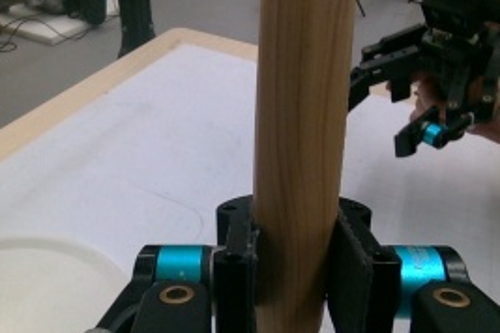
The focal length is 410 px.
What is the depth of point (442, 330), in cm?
6.3
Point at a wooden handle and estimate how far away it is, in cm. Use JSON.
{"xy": [308, 12], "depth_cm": 7.2}
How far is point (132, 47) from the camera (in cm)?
141.2
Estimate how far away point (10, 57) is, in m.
1.890
